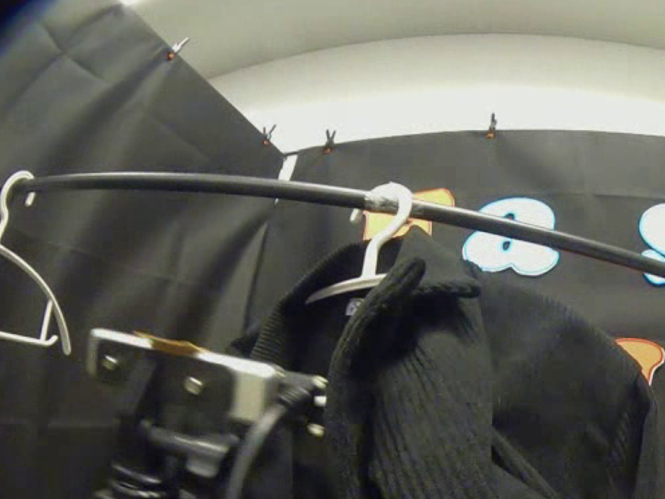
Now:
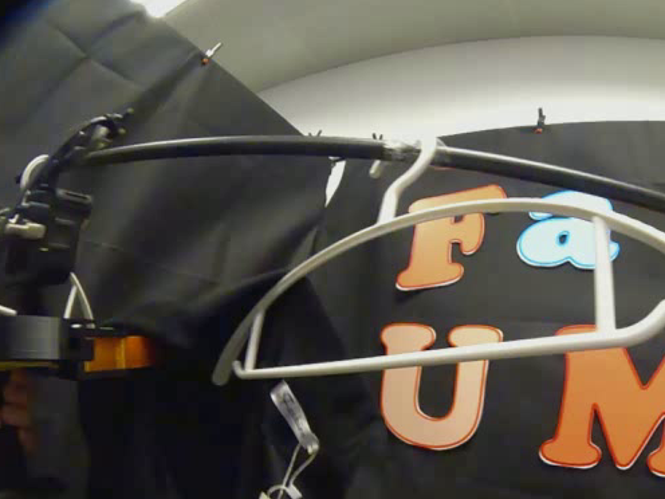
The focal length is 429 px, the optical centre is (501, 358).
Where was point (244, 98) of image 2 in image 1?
[204, 94]
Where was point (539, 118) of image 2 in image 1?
[491, 123]
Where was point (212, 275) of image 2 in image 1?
[168, 274]
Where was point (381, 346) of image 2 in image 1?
hidden
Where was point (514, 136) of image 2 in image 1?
[465, 140]
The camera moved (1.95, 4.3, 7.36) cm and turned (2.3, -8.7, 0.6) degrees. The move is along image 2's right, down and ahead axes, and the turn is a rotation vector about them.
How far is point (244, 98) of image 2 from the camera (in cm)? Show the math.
Match in image 1: (204, 94)
Lens distortion: too large to triangulate
Depth ≈ 91.0 cm
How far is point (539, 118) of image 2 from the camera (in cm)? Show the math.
Match in image 1: (491, 123)
Lens distortion: too large to triangulate
Depth ≈ 110.6 cm
